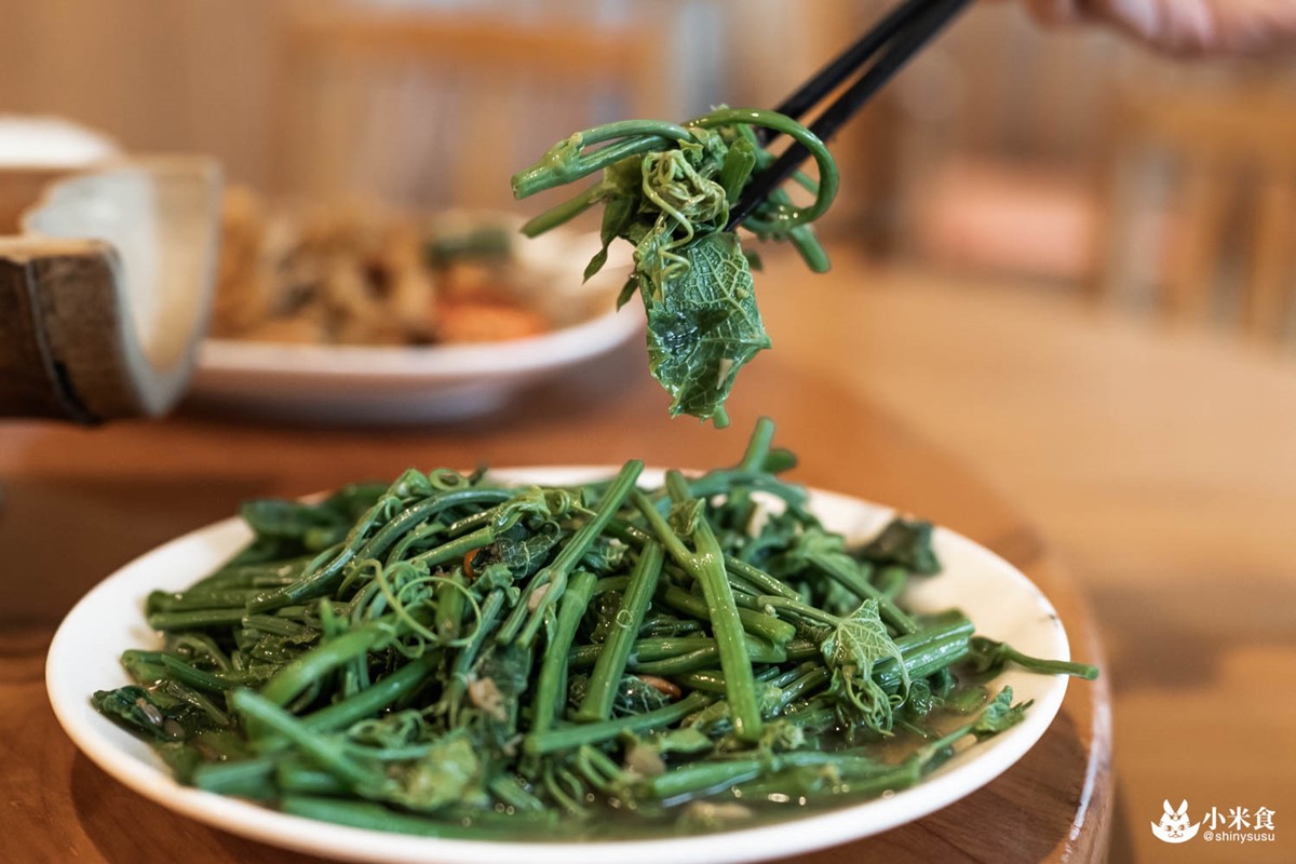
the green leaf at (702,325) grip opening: 28 millimeters.
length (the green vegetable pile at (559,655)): 225 millimeters.
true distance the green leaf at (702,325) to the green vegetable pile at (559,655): 84 millimeters.
